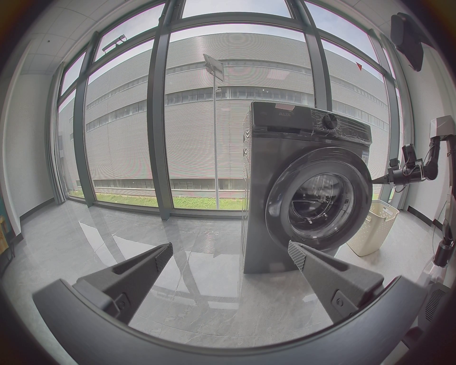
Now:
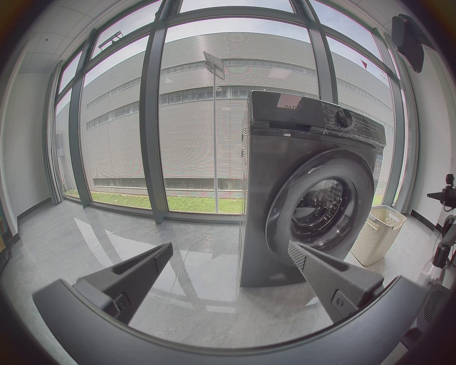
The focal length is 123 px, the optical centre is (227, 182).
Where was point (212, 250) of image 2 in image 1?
[217, 242]
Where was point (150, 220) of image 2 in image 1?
[156, 217]
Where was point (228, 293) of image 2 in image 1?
[231, 281]
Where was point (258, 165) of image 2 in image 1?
[258, 162]
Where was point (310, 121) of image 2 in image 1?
[301, 125]
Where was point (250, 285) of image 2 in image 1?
[253, 271]
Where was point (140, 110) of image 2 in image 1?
[148, 111]
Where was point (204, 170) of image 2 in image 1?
[204, 169]
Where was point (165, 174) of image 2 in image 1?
[169, 174]
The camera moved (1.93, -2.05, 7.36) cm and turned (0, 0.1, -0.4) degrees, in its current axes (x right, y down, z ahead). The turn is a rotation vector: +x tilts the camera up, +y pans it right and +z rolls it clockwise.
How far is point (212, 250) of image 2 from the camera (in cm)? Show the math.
Same point in image 1: (217, 242)
Lens distortion: too large to triangulate
Estimated depth: about 78.1 cm
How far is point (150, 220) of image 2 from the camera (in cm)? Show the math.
Same point in image 1: (156, 217)
Lens distortion: too large to triangulate
Estimated depth: about 108.3 cm
